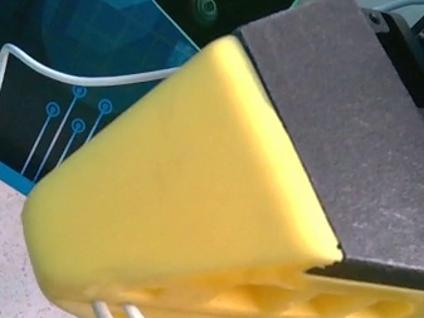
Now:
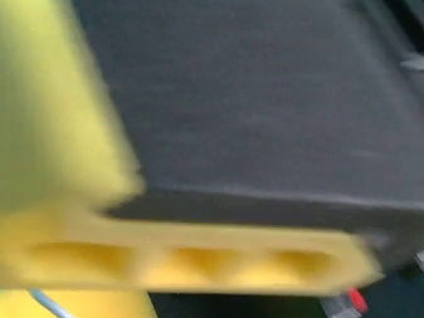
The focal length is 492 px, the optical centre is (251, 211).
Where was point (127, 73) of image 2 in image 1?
moved
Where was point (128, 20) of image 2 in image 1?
moved
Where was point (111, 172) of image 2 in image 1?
moved
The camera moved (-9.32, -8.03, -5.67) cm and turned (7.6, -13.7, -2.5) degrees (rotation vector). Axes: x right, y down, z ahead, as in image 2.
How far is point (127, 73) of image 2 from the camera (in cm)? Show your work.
Match in image 1: it moved, so can't triangulate
Estimated depth ≈ 4.2 cm
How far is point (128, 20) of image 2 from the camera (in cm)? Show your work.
Match in image 1: it moved, so can't triangulate
Estimated depth ≈ 4.4 cm
